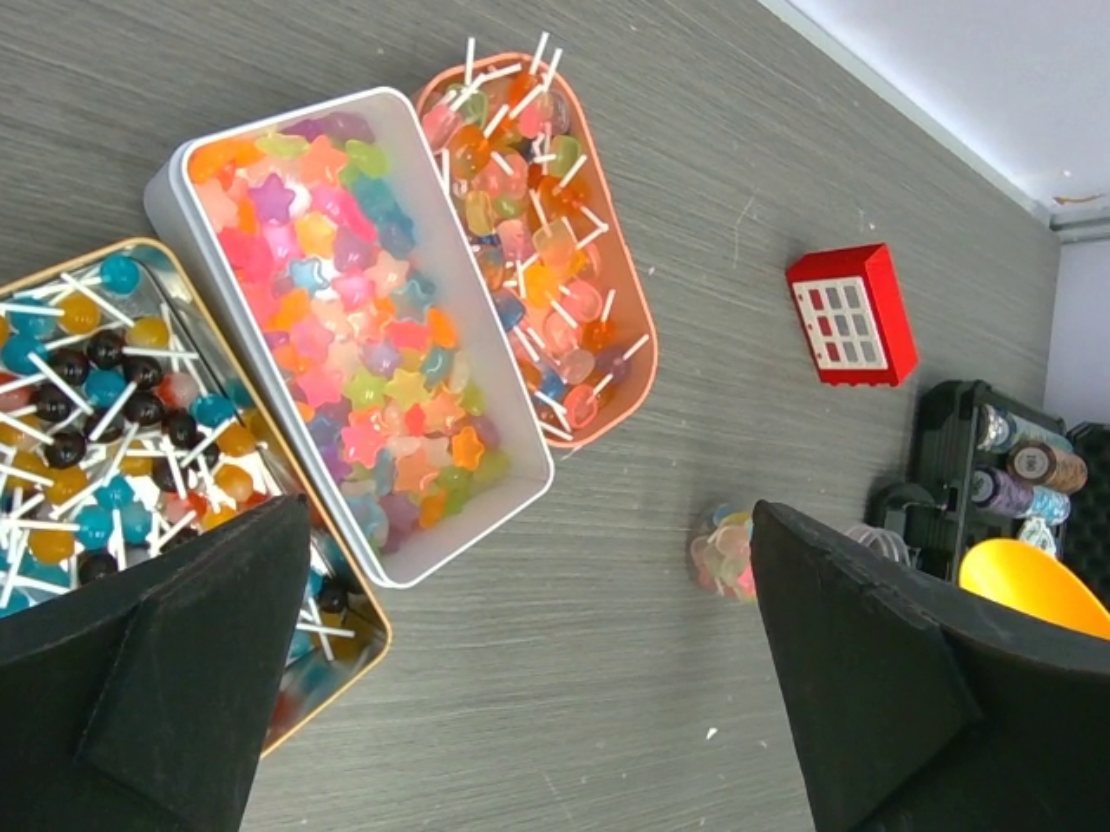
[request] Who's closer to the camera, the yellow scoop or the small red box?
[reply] yellow scoop
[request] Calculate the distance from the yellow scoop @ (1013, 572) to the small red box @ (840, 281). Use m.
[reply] 0.215
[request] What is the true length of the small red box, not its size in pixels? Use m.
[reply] 0.101
